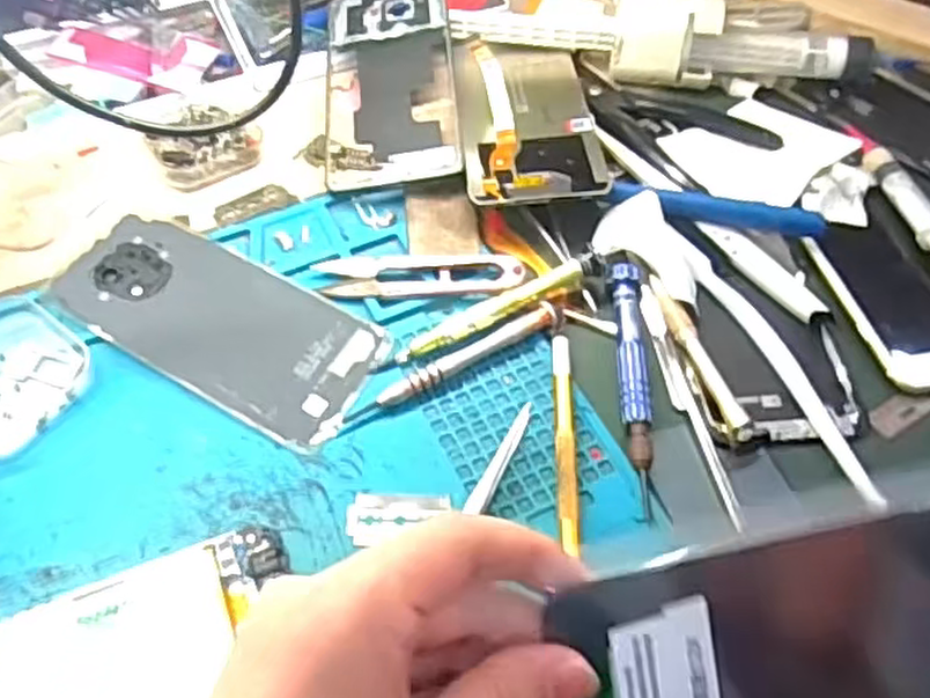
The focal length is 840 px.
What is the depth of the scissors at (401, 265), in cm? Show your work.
Edges: (320, 272), (527, 268)
True size across the view ≈ 10.3 cm
Size in pixels = √((527 − 320)² + (272 − 268)²) = 207 px
Distance from the camera = focal length × true size ÷ size in pixels = 840 × 10.3 ÷ 207 = 41.8 cm
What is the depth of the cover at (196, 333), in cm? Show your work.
Edges: (91, 248), (354, 400)
True size across the view ≈ 14.7 cm
Size in pixels = √((354 − 91)² + (400 − 248)²) = 304 px
Distance from the camera = focal length × true size ÷ size in pixels = 840 × 14.7 ÷ 304 = 40.6 cm
